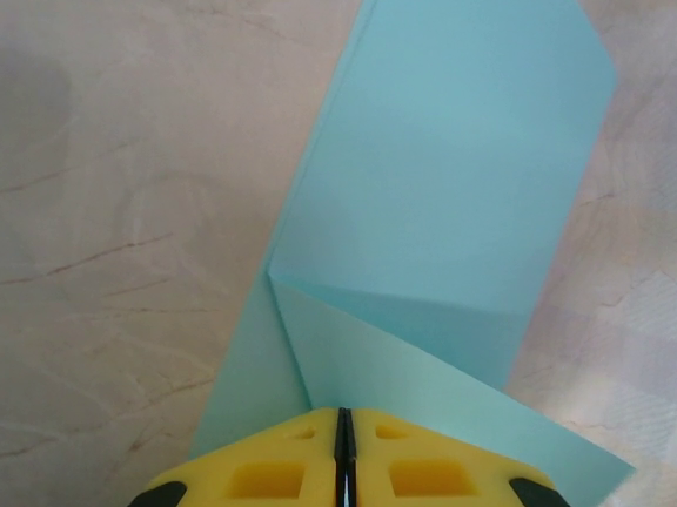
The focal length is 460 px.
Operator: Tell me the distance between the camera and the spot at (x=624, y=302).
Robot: ~0.20 meters
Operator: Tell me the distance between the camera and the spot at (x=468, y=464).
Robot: ~0.07 meters
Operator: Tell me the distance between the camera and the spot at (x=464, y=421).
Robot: ~0.10 meters
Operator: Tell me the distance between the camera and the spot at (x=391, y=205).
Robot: ~0.10 meters
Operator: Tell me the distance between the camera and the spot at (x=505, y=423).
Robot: ~0.11 meters
